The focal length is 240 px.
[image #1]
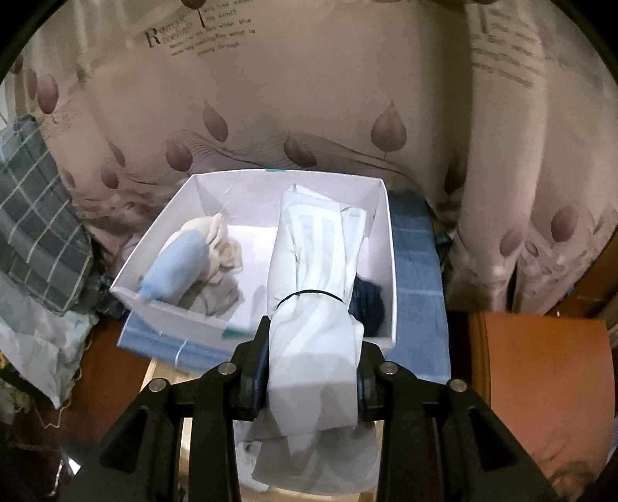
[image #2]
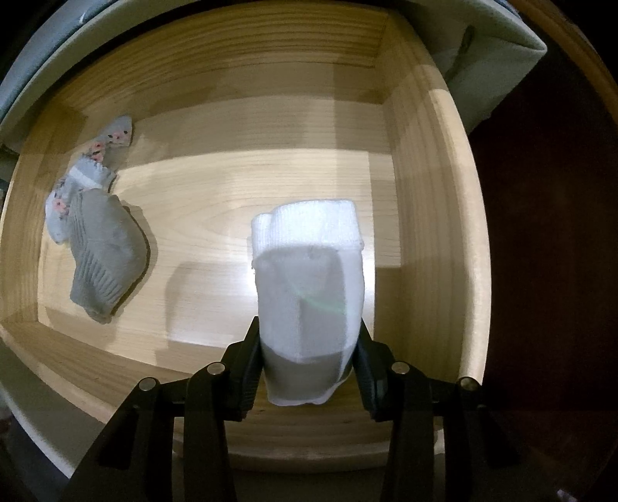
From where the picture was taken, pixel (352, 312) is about 9.6 cm away.
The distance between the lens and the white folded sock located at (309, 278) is 9.4 cm.
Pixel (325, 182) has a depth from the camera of 15.9 cm.
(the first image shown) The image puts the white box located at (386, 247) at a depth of 23.6 cm.
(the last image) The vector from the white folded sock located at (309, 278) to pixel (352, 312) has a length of 2.3 cm.
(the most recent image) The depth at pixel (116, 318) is 14.5 cm.
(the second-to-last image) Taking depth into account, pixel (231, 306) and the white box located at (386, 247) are 21.4 cm apart.
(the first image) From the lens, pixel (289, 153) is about 37.7 cm away.
